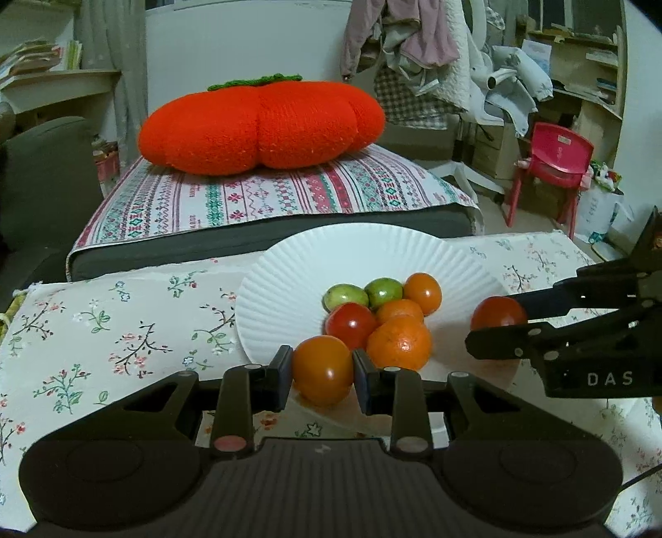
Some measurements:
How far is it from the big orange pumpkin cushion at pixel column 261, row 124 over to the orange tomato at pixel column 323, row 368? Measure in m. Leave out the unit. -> 0.284
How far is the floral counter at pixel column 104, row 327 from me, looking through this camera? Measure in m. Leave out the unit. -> 0.221
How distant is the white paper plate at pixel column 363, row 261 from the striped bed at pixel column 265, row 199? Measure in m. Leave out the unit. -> 0.140
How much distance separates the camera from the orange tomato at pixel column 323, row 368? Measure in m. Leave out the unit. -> 0.139
